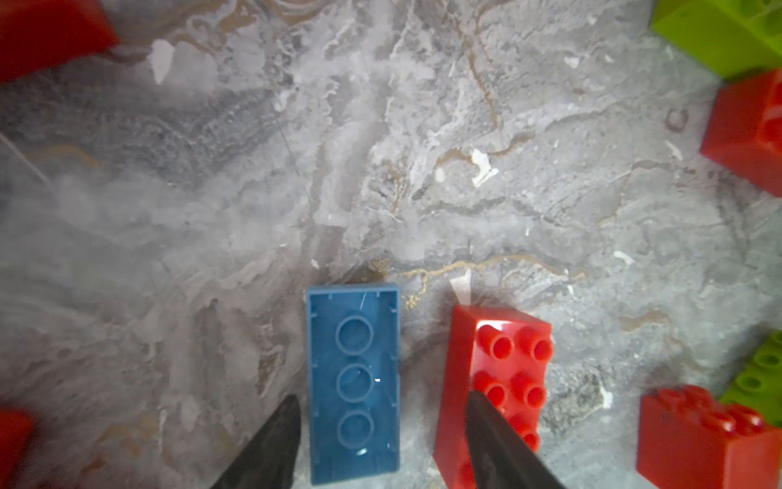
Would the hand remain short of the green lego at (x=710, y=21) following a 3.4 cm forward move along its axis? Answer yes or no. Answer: yes
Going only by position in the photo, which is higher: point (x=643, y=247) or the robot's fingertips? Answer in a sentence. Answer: In the photo, point (x=643, y=247) appears higher than the robot's fingertips.
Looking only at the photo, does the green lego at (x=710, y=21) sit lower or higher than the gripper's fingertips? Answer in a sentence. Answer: The green lego at (x=710, y=21) is higher in the photo.
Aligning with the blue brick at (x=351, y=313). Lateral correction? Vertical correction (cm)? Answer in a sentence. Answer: Pointing the fingers straight at the blue brick at (x=351, y=313) calls for a shift of 1.0 cm left and 2.7 cm up.
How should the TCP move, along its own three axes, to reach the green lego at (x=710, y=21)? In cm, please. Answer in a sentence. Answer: In the gripper's own frame, the offset from the fingertips to the green lego at (x=710, y=21) is 13.8 cm right, 11.7 cm up and 7.9 cm forward.
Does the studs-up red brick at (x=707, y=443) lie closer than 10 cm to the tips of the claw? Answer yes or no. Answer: no
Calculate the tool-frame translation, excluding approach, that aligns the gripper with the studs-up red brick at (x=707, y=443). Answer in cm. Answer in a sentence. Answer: To center the studs-up red brick at (x=707, y=443) on the tool axis, the gripper moves 13.7 cm right and 3.1 cm down.
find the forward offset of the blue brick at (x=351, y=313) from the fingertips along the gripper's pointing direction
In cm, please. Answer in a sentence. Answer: Moving straight along its axis, the tool tip reaches the level of the blue brick at (x=351, y=313) after 1.5 cm.
